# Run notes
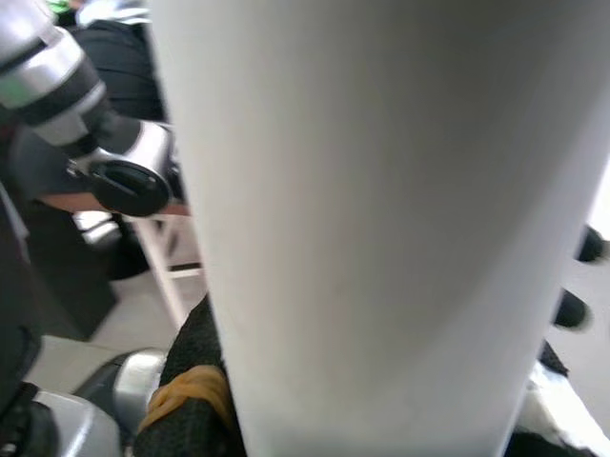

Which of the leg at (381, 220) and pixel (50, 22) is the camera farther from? pixel (50, 22)
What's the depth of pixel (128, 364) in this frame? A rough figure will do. 14 inches
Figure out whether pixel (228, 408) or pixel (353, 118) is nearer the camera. pixel (353, 118)
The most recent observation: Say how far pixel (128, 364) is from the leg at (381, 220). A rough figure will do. 15 inches
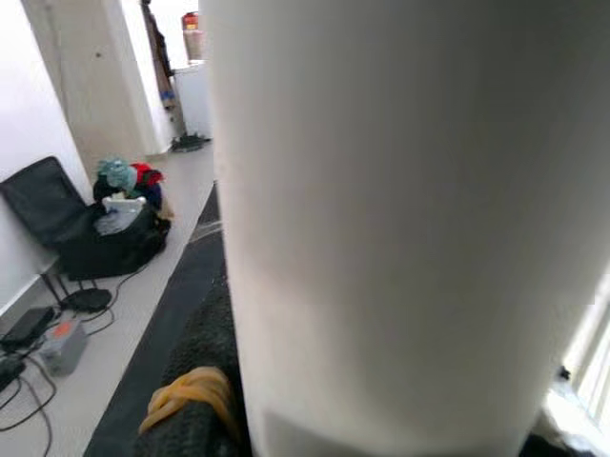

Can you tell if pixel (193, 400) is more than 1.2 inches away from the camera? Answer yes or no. yes
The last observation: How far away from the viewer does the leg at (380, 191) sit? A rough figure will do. 2 inches
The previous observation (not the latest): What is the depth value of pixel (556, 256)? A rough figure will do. 2 inches
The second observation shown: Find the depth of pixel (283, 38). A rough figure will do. 2 inches
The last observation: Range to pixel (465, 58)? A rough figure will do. 2 inches
